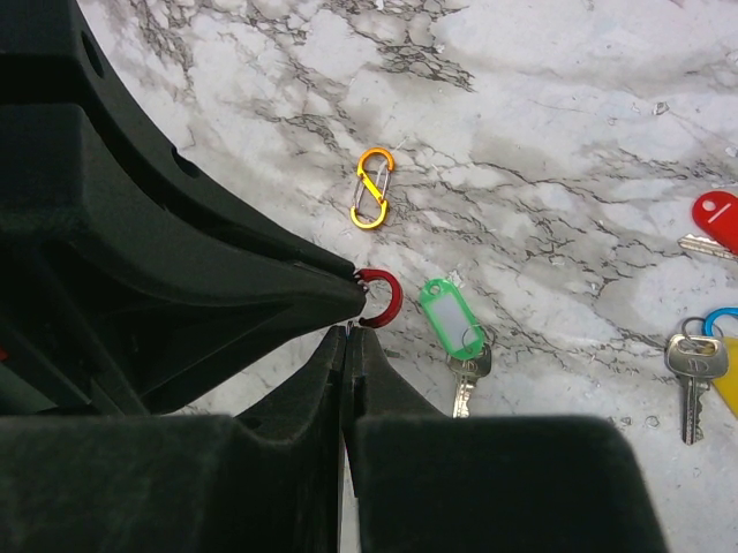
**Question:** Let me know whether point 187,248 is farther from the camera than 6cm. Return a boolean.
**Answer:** True

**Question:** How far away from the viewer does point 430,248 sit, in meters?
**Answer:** 0.26m

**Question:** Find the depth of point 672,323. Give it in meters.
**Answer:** 0.23m

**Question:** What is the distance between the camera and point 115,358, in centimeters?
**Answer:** 9cm

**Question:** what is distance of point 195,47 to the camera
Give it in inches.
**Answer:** 13in

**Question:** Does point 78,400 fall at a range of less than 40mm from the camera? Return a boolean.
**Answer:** False

